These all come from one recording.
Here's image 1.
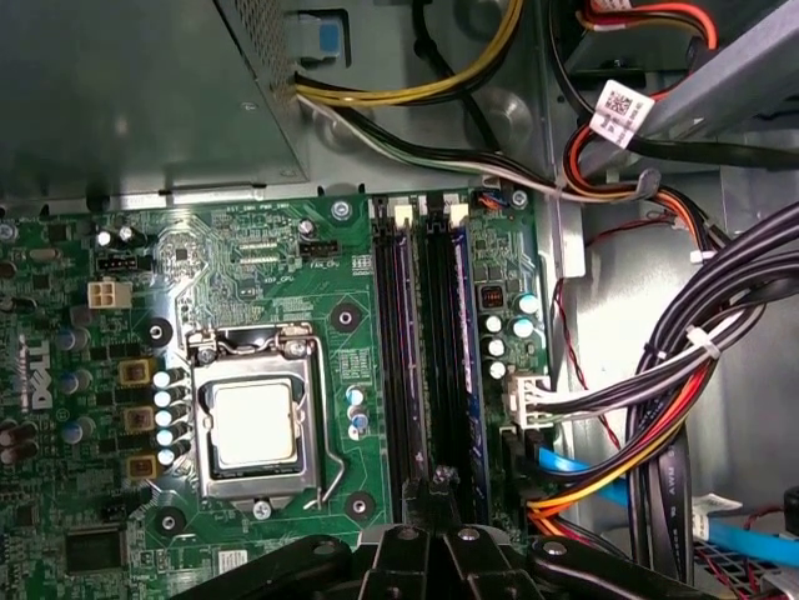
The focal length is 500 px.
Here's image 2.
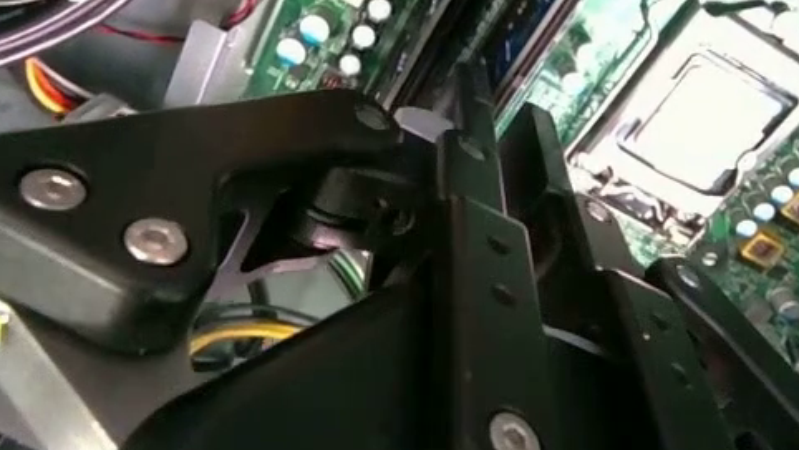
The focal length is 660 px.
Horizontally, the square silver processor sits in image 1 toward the left.
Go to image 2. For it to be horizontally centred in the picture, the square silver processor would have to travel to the left.
